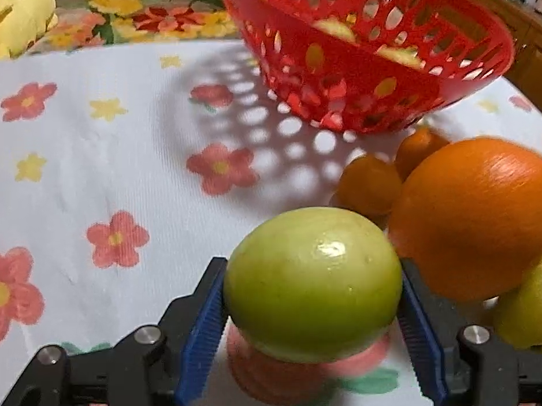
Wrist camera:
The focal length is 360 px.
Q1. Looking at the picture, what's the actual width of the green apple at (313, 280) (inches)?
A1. The green apple at (313, 280): about 2.1 in.

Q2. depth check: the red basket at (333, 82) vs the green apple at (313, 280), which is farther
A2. The more distant is the red basket.

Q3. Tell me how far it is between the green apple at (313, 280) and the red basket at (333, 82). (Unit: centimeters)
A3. Around 13.3 cm.

